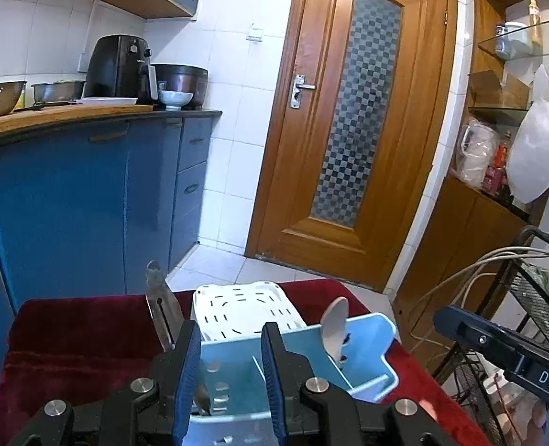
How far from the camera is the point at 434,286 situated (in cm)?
115.6

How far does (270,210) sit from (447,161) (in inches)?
39.74

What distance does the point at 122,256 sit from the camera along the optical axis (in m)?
0.87

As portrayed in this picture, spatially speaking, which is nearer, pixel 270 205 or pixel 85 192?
pixel 85 192

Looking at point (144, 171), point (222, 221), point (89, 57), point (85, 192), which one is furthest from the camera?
point (222, 221)

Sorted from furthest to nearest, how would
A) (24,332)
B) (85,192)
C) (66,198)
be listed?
(85,192)
(66,198)
(24,332)

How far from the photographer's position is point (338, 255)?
1.66 metres

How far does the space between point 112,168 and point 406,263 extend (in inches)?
60.55

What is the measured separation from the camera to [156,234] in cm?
112.2

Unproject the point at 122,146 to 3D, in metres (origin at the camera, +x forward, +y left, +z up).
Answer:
(0.732, 0.419, 0.226)

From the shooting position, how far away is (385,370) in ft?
0.77

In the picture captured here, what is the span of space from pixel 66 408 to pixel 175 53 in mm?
1709

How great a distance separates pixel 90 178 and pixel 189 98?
65.1cm

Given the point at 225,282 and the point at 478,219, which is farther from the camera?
the point at 225,282

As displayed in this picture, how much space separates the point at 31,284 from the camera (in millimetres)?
466

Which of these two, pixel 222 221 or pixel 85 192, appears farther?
pixel 222 221

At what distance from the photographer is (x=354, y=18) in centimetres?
121.0

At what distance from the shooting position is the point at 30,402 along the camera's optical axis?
0.596 feet

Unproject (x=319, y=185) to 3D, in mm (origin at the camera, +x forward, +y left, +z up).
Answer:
(1552, -242, 200)

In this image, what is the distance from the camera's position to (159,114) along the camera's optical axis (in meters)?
0.85

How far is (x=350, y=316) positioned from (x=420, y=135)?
1265 mm

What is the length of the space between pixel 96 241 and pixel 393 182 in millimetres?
1393

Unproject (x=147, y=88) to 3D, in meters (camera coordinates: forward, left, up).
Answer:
(0.961, 0.461, 0.526)
